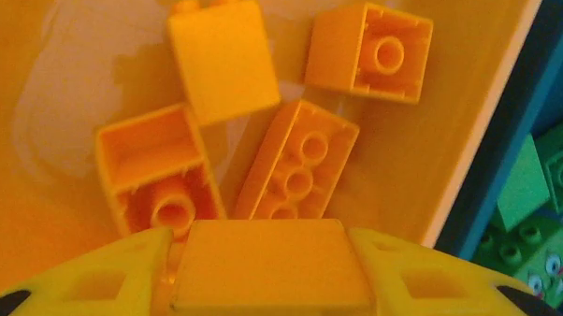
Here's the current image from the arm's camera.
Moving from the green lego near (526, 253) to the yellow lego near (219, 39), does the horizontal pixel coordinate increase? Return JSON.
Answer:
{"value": "no"}
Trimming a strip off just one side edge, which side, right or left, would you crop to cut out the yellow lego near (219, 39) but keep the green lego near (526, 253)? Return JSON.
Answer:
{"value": "left"}
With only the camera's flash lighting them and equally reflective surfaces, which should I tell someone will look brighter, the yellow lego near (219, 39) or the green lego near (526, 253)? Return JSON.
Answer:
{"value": "the yellow lego"}
